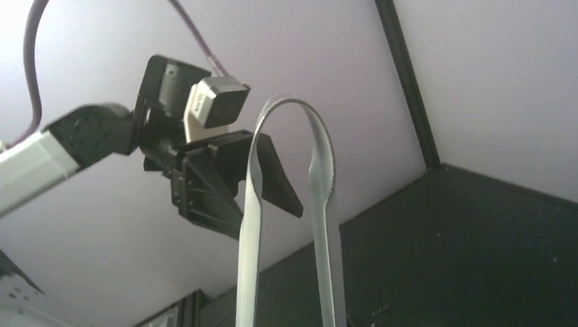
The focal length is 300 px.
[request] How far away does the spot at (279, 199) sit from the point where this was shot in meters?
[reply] 0.309 m
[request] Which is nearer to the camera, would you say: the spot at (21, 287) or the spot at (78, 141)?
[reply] the spot at (78, 141)
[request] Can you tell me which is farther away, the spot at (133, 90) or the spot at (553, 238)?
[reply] the spot at (133, 90)
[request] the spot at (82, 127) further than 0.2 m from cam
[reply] yes
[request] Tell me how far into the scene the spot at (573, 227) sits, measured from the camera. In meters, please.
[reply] 0.467 m
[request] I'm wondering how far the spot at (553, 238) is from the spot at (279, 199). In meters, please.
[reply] 0.467 m
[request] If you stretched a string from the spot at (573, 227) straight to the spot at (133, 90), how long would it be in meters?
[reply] 0.837 m
